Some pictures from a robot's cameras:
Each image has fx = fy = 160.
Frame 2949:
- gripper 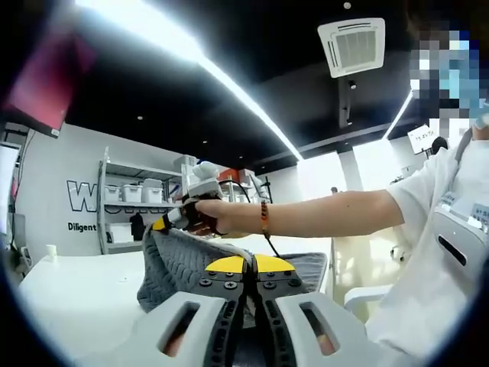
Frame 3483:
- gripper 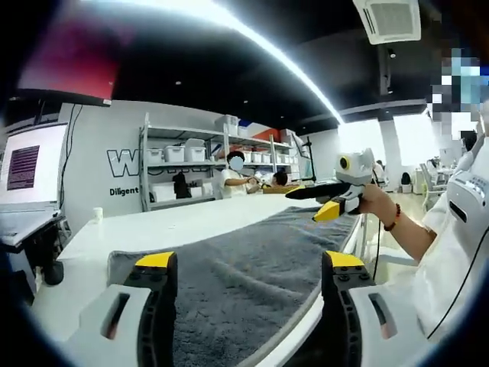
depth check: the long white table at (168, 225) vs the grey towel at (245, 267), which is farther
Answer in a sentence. My answer is the long white table.
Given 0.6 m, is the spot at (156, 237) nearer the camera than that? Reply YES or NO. YES.
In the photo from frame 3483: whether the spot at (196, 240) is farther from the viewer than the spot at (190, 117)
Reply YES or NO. NO.
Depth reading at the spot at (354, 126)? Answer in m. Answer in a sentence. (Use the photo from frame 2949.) The depth is 3.77 m.
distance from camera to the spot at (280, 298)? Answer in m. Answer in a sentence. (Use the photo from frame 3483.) It's about 0.16 m away.
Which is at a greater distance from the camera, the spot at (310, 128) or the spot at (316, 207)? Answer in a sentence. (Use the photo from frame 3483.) That would be the spot at (310, 128).
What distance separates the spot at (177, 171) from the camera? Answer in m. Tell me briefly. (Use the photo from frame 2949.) Close to 3.02 m.
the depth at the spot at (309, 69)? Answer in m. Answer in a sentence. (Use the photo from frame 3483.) The depth is 2.34 m.
